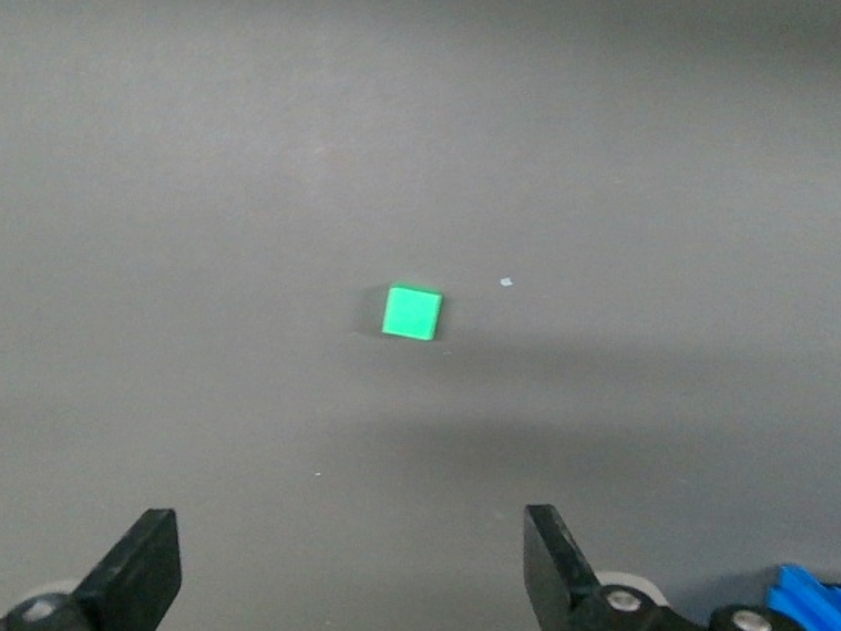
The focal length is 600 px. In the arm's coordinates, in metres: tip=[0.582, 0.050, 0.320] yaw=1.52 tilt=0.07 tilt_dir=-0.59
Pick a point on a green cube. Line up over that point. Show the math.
Green cube: pixel (411, 316)
Where the gripper would land: (393, 339)
Offset right in the picture ≈ 0.015 m
Offset up in the picture ≈ 0.022 m
Picture right, in the arm's axes = (cos(yaw), sin(yaw)) = (cos(1.52), sin(1.52)) = (0.051, 0.999)
Picture up, in the arm's axes = (-sin(yaw), cos(yaw)) = (-0.999, 0.051)
Move = offset right × picture right + offset up × picture up = 0.015 × (0.051, 0.999) + 0.022 × (-0.999, 0.051) = (-0.021, 0.016) m
New position = tip + move = (0.582, 0.050) + (-0.021, 0.016) = (0.561, 0.066) m
Distance to move = √((-0.021)² + 0.016²) = 0.026 m
Lined up before the move (within 0.02 m)? 0.026 ≥ 0.02, so no
